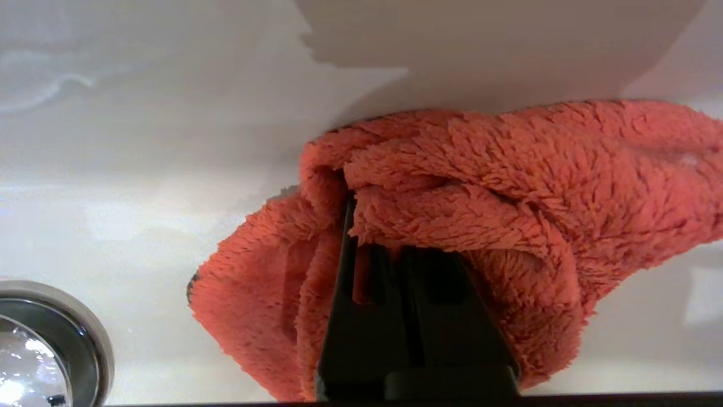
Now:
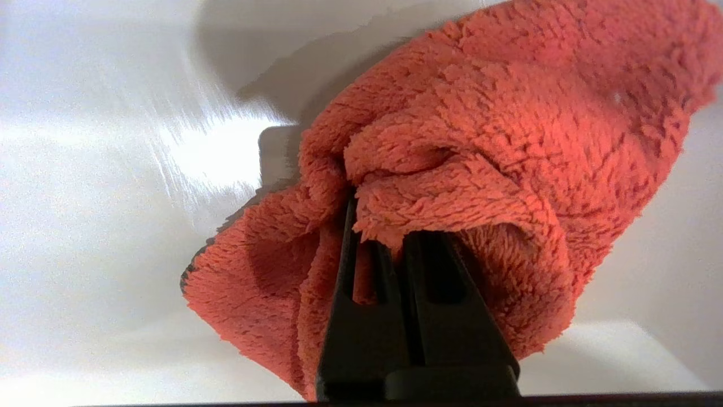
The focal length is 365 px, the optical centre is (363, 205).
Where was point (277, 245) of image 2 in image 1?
moved
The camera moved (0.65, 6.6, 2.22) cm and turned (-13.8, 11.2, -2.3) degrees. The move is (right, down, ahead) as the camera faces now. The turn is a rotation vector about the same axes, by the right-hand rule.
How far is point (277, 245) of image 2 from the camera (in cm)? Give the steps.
Same point in image 1: it moved, so can't triangulate
Depth by eye: about 12.5 cm
